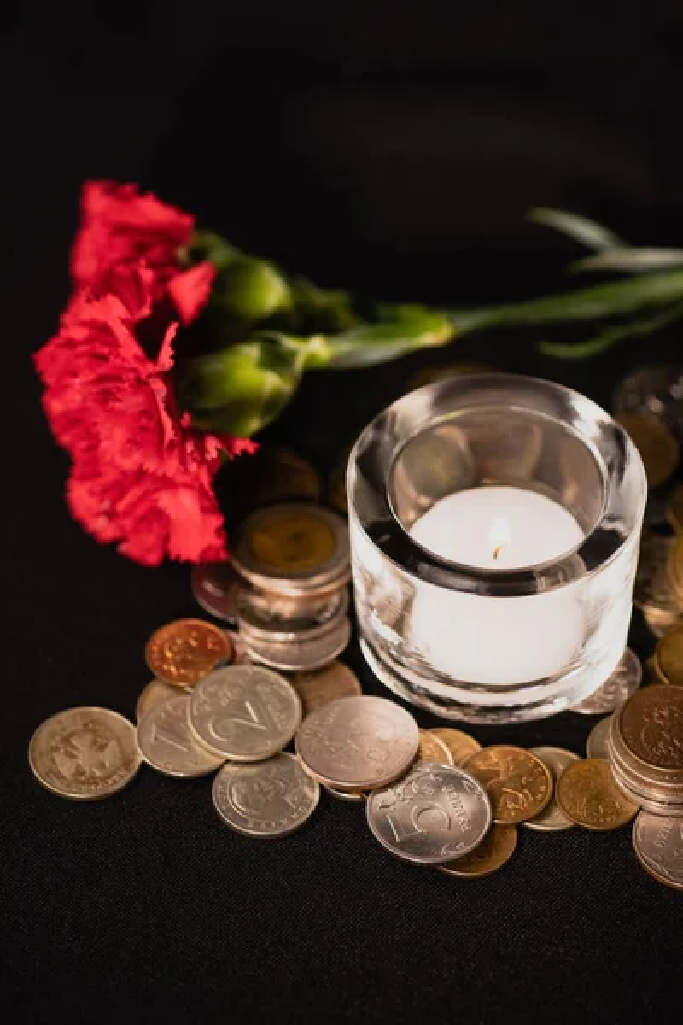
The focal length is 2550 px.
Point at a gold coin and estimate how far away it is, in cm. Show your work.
Pixel: (84, 754)
Endpoints: (29, 757), (137, 750)
Span in pixels = √((137 − 29)² + (757 − 750)²) = 108 px
Real span ≈ 2.3 cm
Distance = focal length × real span / span in pixels = 2550 × 2.3 / 108 = 54.3 cm
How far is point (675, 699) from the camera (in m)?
0.529
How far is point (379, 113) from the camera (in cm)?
69.1
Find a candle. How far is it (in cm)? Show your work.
Pixel: (497, 619)
Endpoints: (494, 486), (501, 684)
Span in pixels = √((501 − 494)² + (684 − 486)²) = 198 px
Real span ≈ 4.0 cm
Distance = focal length × real span / span in pixels = 2550 × 4.0 / 198 = 51.5 cm
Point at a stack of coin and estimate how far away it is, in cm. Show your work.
Pixel: (292, 586)
Endpoints: (292, 503), (294, 670)
Span in pixels = √((294 − 292)² + (670 − 503)²) = 167 px
Real span ≈ 3.7 cm
Distance = focal length × real span / span in pixels = 2550 × 3.7 / 167 = 56.5 cm
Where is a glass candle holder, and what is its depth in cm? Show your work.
Pixel: (494, 545)
Endpoints: (490, 720), (497, 374)
Span in pixels = √((497 − 490)² + (720 − 374)²) = 346 px
Real span ≈ 7.1 cm
Distance = focal length × real span / span in pixels = 2550 × 7.1 / 346 = 52.3 cm
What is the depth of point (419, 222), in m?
0.663
